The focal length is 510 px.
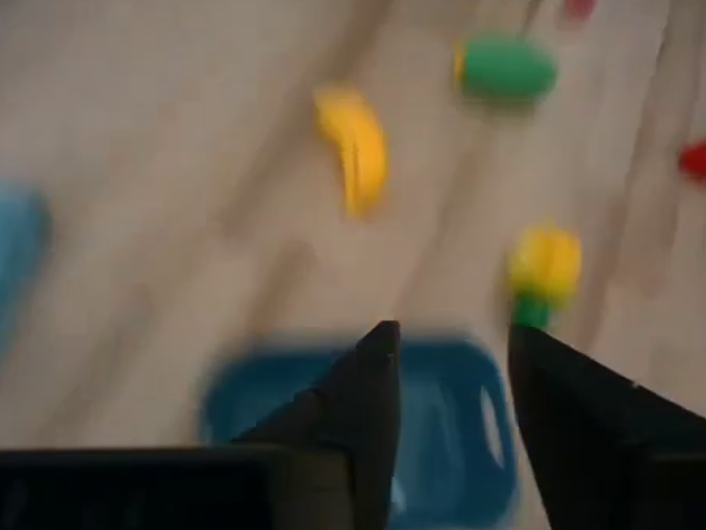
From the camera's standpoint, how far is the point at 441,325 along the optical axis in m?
0.340

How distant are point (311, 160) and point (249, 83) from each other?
0.273ft

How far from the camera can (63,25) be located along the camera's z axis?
40.3cm

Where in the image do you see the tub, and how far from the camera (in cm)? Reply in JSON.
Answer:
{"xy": [445, 430], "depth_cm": 27.6}

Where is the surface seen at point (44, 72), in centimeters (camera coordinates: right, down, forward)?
(-21.9, -13.8, 38.5)

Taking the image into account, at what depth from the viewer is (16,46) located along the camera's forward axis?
15.37 inches

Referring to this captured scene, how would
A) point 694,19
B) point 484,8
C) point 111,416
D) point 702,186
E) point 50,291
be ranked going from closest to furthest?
point 111,416 < point 50,291 < point 702,186 < point 484,8 < point 694,19

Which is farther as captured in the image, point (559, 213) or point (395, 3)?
point (395, 3)

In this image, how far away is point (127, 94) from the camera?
1.262 feet

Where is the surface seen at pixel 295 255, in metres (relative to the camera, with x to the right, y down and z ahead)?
(-0.037, -0.006, 0.349)

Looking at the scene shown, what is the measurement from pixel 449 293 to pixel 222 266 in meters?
0.153

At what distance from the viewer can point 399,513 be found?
0.260m

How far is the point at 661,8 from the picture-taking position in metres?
0.508

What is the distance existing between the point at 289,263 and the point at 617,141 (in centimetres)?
30.7

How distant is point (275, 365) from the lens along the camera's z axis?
306 millimetres

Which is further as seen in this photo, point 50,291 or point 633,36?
point 633,36

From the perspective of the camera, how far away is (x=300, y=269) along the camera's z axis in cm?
34.5

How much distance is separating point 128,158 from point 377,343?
325 mm
